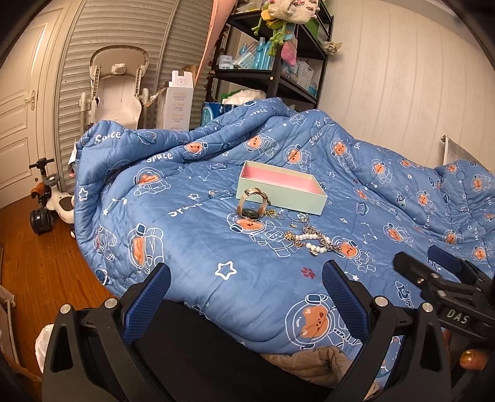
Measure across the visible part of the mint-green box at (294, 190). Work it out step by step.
Real span ≈ 19.5 cm
Edges: (239, 178), (327, 197)
Span in the image = √((327 − 239)² + (197 − 178)²) = 90 px
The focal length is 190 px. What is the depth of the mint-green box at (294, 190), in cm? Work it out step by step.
Distance = focal length × real span ÷ span in the image = 190 × 19.5 ÷ 90 = 41.2 cm
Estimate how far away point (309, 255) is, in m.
0.285
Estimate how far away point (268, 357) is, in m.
0.161
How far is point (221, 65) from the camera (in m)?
0.923
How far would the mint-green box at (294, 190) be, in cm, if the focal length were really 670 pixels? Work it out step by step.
Distance = focal length × real span ÷ span in the image = 670 × 19.5 ÷ 90 = 145.2 cm
